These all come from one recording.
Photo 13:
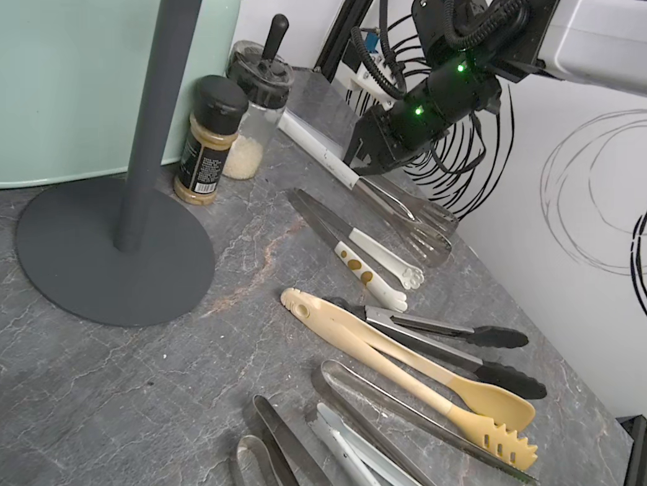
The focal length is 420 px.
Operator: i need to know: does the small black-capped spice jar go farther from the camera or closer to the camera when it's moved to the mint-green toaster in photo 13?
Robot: closer
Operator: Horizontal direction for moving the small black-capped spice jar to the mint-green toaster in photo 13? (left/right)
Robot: left
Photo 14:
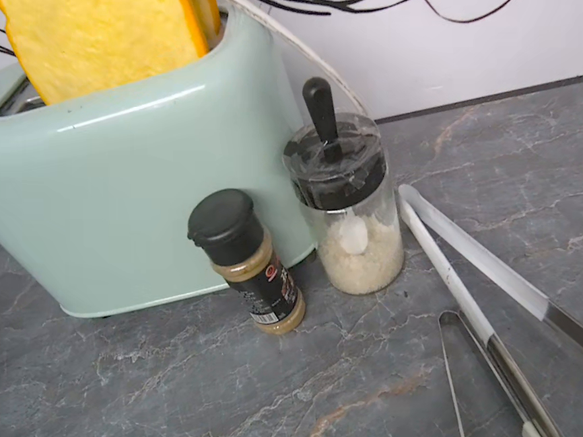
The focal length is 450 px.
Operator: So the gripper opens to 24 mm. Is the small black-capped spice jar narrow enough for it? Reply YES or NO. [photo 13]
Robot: NO
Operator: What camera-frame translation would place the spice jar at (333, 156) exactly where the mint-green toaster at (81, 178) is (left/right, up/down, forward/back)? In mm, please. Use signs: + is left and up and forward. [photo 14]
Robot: +152, -12, +4
